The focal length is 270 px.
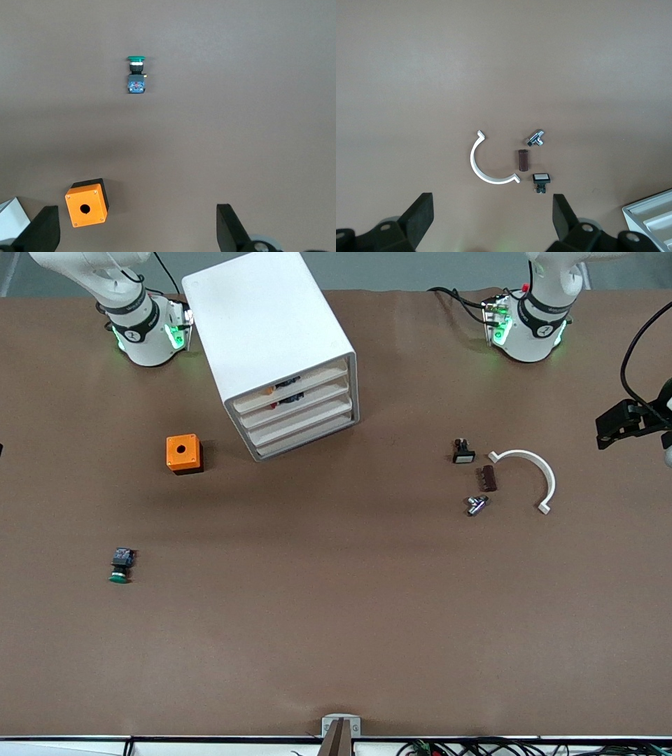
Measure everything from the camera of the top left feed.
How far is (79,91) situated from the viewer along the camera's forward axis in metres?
0.585

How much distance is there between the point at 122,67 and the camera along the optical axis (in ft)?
1.899

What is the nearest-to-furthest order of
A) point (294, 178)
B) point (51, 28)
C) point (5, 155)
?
point (51, 28) → point (5, 155) → point (294, 178)

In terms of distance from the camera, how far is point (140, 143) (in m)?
0.618

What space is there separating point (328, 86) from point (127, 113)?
45.7 centimetres

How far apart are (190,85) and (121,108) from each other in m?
0.163

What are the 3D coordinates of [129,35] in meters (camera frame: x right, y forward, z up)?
(-0.084, 0.564, 0.196)

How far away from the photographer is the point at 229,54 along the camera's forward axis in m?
0.586

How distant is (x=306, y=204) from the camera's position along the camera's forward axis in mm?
676

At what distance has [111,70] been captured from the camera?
0.579m

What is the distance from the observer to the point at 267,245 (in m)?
0.108

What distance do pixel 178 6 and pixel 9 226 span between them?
591 mm

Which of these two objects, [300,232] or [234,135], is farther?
[300,232]

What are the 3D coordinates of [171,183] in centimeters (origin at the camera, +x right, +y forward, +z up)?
(0.8, 64.4, -13.5)

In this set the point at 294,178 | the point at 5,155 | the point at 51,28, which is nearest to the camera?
the point at 51,28

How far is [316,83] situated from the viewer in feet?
2.003

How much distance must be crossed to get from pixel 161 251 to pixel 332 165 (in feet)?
1.524

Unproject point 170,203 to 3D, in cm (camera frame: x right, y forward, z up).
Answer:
(0.7, 65.5, -18.6)

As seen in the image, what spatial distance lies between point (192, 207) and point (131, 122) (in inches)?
10.03

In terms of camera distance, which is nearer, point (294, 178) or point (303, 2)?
point (303, 2)

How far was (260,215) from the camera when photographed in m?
0.675

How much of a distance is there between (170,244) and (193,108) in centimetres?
34.6

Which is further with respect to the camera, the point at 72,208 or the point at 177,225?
the point at 177,225
